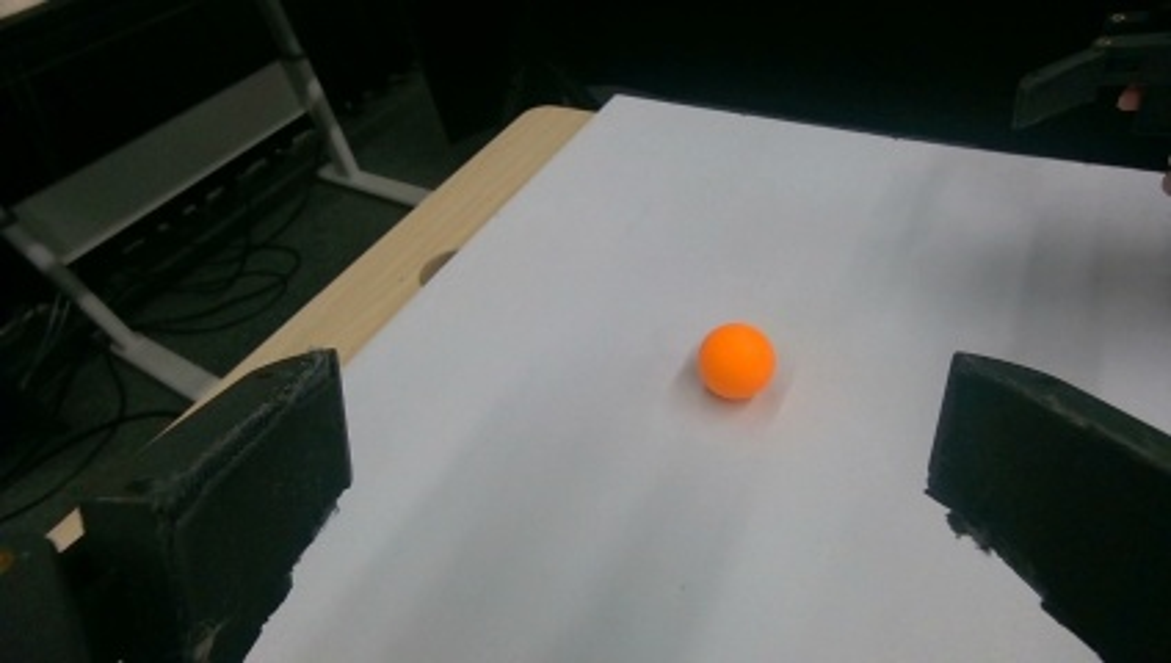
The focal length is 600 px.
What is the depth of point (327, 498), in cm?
7.9
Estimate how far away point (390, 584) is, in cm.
28.5
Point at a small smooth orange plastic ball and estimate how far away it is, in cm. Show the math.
Location: (738, 357)
Edges: (737, 324), (737, 399)
Span in pixels = 399 - 324 = 75 px
Physical span ≈ 3.9 cm
Distance = focal length * physical span / span in pixels = 600 * 3.9 / 75 = 31.2 cm
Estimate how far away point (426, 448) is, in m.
0.334
